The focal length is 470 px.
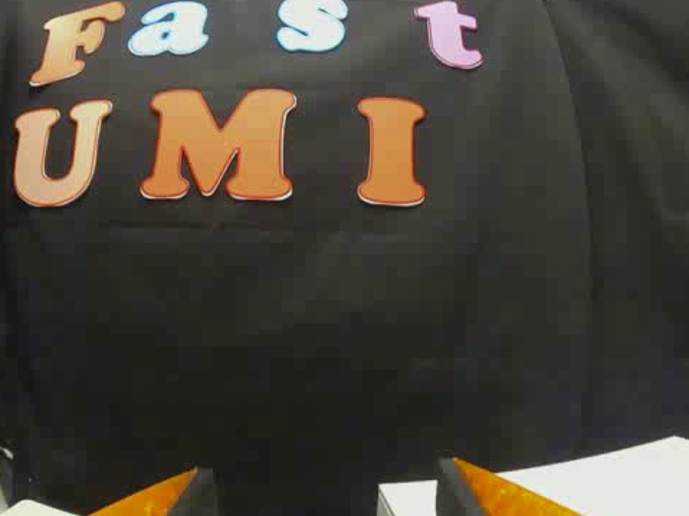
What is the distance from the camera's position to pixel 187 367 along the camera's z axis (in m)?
1.089

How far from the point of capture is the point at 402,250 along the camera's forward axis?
1.118m

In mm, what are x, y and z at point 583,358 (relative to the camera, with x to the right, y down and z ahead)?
(630, 293, 1101)

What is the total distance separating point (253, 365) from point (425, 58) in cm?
102.5

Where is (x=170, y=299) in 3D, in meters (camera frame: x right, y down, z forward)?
(-0.426, 0.114, 1.095)

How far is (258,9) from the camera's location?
1168mm

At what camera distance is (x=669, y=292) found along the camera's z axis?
0.916m

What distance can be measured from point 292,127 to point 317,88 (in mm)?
141

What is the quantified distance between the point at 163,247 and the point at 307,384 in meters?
0.520

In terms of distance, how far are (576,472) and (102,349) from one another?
1.112 m

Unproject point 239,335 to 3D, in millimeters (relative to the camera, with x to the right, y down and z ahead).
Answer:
(-251, 212, 1093)

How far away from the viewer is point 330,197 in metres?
1.117

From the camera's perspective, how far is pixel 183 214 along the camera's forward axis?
43.32 inches

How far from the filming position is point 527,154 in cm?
114.6

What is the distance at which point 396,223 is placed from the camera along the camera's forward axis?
112.2 centimetres

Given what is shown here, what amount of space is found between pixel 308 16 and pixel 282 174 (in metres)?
0.561

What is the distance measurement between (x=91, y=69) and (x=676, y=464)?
1.695m

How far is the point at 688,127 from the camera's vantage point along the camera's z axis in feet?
2.782
